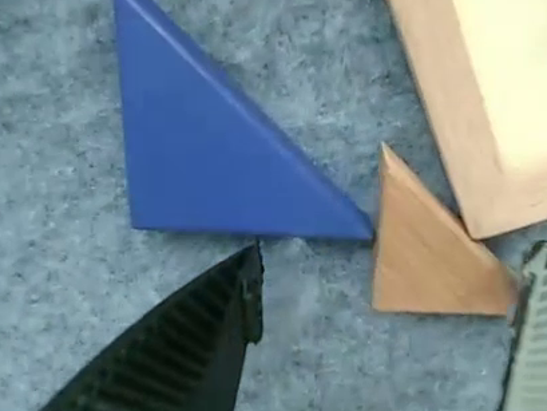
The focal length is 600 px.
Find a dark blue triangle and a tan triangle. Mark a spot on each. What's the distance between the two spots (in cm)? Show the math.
Dark blue triangle: at (214, 168), depth ≈ 11.3 cm
Tan triangle: at (433, 269), depth ≈ 11.7 cm
Offset across the image ≈ 4.6 cm
Depth offset = 11.7 − 11.3 = 0.4 cm
Total distance = √(offset across the image² + depth offset²) = √(4.6² + 0.4²) = 4.6 cm
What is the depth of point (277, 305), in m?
0.132
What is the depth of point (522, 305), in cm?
10.3
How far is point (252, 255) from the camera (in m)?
0.120
